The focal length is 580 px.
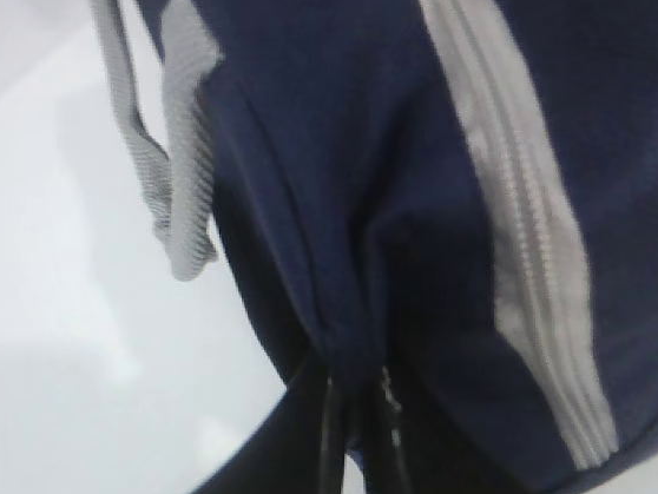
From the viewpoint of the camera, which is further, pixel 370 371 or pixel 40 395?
pixel 40 395

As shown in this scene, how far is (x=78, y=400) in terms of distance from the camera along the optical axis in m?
0.301

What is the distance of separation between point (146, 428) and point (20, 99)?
28.9cm

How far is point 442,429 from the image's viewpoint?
82 mm

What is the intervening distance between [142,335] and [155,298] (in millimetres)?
21

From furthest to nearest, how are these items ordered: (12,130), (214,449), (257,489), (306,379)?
(12,130) > (214,449) > (306,379) > (257,489)

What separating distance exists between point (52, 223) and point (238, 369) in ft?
0.550

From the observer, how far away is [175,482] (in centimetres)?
26.8

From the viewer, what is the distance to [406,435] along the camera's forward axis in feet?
0.263

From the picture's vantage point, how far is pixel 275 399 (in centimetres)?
27.5

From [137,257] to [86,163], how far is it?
0.093m

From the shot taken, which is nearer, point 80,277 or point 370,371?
point 370,371

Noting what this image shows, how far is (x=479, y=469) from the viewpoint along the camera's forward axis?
0.072m

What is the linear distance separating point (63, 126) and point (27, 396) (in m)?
0.194

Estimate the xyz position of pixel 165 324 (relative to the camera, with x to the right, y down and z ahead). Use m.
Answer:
(-0.086, 0.041, 0.311)

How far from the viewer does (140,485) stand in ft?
0.893

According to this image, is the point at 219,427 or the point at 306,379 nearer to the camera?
the point at 306,379

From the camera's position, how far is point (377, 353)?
0.338 feet

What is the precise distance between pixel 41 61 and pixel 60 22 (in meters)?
0.034

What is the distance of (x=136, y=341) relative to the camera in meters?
0.311

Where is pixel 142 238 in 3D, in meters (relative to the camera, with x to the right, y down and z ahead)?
(-0.110, -0.005, 0.345)

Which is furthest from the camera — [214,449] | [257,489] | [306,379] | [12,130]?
[12,130]

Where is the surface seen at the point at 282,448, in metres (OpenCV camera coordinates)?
(-0.006, 0.027, 0.078)
